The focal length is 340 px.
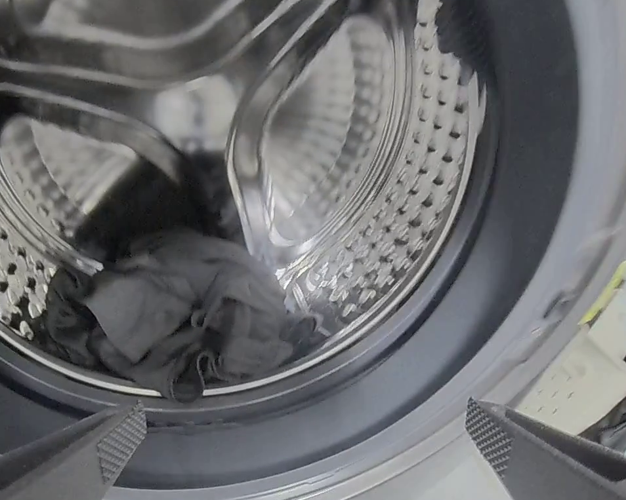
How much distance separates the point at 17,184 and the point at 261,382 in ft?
1.108

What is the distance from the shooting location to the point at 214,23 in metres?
0.266

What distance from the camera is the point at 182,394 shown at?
22.0cm

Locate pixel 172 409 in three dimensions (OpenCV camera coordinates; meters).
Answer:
(-0.096, 0.112, 0.213)

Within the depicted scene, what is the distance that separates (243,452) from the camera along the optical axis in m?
0.203

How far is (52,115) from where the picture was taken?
0.904 ft

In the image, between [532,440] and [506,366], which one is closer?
[532,440]

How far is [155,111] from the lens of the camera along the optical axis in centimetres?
29.7

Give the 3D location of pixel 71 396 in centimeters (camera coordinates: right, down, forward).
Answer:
(-14.9, 9.3, 17.3)

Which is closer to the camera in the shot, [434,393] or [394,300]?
[434,393]

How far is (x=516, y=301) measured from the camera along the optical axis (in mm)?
160

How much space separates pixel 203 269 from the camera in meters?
0.302

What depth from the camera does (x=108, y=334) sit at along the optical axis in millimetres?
239

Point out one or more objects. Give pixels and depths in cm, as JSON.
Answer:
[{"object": "drum", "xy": [195, 60], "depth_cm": 27.8}]

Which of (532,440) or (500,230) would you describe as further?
(500,230)

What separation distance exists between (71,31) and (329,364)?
0.370m

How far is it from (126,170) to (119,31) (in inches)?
6.14

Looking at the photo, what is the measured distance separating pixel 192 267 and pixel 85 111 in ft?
0.633
